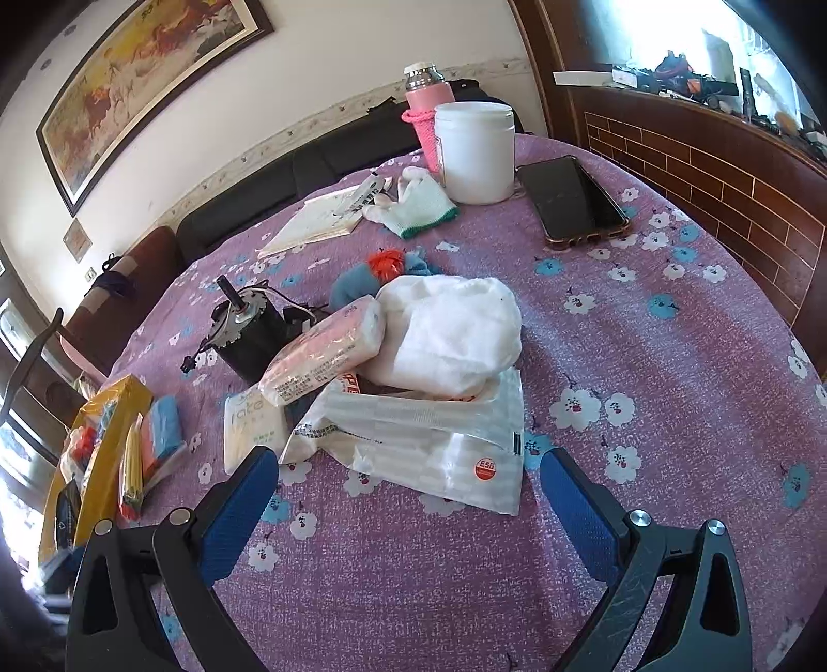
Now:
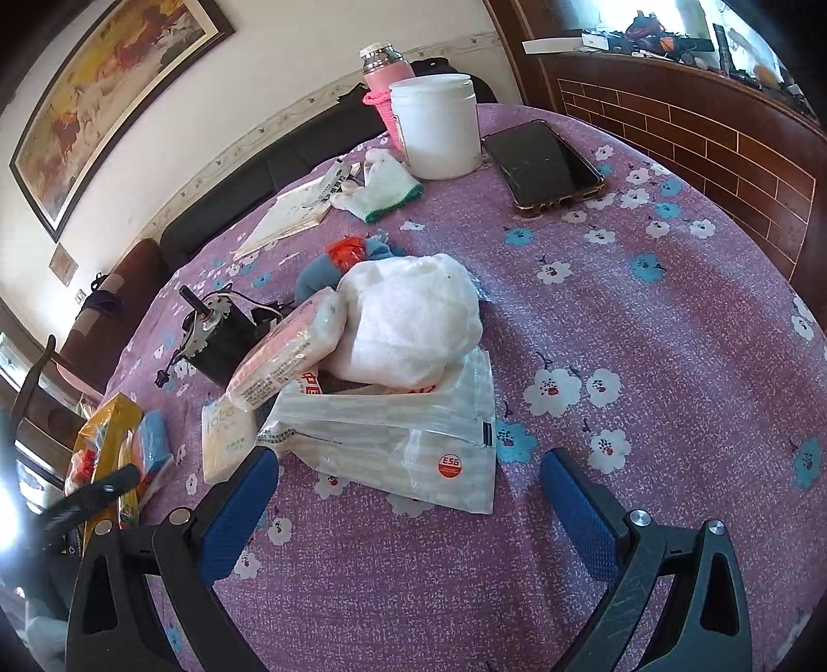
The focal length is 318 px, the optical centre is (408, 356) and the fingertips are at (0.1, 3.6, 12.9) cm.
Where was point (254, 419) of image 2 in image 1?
[284, 414]
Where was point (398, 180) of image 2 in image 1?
[436, 201]
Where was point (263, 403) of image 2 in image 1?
[296, 399]
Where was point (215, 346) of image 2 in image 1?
[248, 339]
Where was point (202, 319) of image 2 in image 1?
[236, 311]
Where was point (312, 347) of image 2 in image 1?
[357, 350]
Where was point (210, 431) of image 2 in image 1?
[235, 422]
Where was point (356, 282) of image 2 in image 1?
[400, 294]
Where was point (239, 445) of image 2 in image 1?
[268, 438]
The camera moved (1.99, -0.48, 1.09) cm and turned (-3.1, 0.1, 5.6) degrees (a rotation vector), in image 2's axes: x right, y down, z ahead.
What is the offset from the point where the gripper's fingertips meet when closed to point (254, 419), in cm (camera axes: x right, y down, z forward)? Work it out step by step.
In image 1: (284, 414)
Lens distortion: too large to triangulate
Depth ~ 17.0 cm
Right of the camera ~ -9.1 cm
Down from the camera ~ 3.7 cm
From the fingertips = (right, down, depth) - fingertips = (-9.1, 3.7, 17.0) - (0.1, 3.6, 12.9) = (-9.2, 0.1, 4.1) cm
Between the fingers? no
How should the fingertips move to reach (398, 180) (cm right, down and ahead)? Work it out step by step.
In image 1: (436, 201)
Lens distortion: too large to triangulate
Depth ~ 26.2 cm
Right of the camera ~ -1.0 cm
Down from the camera ~ -16.3 cm
From the fingertips = (right, down, depth) - fingertips = (-1.0, -16.3, 26.2) - (0.1, 3.6, 12.9) = (-1.1, -19.9, 13.3) cm
Between the fingers? no
